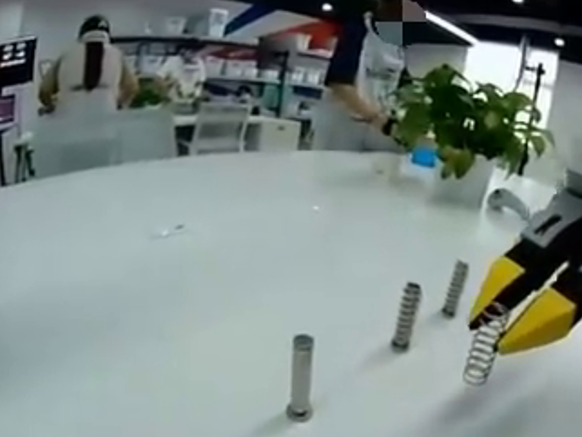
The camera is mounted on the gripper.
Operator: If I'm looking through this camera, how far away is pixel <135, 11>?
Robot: 3961 mm
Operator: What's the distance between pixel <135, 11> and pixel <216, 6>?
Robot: 1053 mm
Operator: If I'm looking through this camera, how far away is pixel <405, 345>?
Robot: 288 mm
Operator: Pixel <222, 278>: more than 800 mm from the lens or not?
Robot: no
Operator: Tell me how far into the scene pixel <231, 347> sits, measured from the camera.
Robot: 284 mm
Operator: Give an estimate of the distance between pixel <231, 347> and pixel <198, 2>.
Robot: 5092 mm
